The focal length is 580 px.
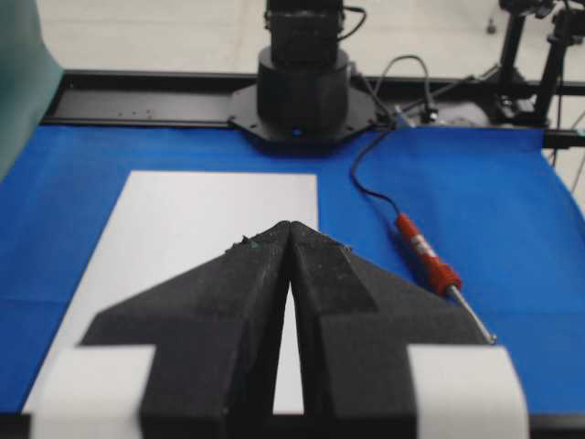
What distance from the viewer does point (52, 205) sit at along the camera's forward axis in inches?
22.88

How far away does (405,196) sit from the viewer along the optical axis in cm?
60.5

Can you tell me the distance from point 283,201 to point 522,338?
0.833 feet

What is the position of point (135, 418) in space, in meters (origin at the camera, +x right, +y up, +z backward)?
(-0.016, -0.022, -0.063)

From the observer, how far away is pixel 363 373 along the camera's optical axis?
0.223ft

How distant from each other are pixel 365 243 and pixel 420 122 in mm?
268

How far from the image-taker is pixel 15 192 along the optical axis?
23.64 inches

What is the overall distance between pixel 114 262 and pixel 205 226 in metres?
0.090

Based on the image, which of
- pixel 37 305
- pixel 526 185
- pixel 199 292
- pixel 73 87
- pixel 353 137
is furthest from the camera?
pixel 73 87

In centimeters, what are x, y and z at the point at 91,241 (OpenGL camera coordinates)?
(-17.4, -2.4, -53.1)

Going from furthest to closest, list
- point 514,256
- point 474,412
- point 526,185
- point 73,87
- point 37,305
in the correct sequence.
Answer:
point 73,87 > point 526,185 > point 514,256 > point 37,305 > point 474,412

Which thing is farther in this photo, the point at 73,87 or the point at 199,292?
the point at 73,87

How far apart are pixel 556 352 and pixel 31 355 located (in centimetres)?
38.9

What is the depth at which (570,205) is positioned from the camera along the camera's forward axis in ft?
1.956

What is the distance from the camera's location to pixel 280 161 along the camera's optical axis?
2.158 feet

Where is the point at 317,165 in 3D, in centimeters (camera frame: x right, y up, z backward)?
(3.9, 5.5, -65.1)

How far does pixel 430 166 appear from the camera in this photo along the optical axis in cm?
65.6

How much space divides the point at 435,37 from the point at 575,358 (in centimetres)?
141.1

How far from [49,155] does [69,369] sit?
2.126 ft

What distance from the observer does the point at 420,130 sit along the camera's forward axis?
0.710 m

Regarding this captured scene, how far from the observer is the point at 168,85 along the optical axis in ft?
2.694

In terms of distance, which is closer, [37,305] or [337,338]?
[337,338]

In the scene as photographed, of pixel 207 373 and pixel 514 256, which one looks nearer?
pixel 207 373
